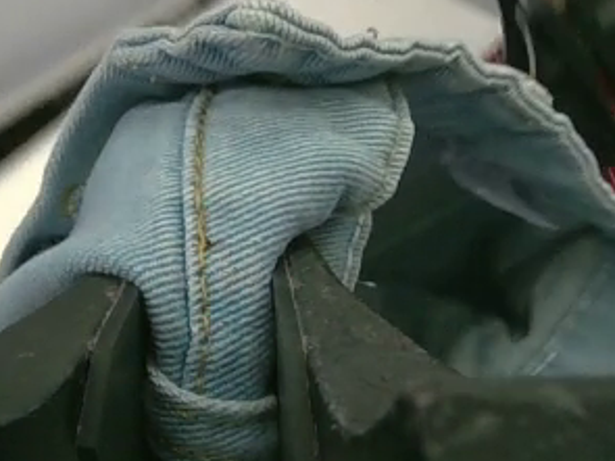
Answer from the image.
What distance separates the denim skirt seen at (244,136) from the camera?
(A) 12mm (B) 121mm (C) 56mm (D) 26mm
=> (B)
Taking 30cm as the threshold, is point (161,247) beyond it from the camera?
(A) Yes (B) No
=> (B)
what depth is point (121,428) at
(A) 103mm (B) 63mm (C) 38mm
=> (A)
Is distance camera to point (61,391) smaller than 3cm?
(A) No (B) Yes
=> (A)
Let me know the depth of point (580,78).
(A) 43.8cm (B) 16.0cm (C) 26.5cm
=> (A)
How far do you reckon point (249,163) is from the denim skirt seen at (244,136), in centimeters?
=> 0.5cm
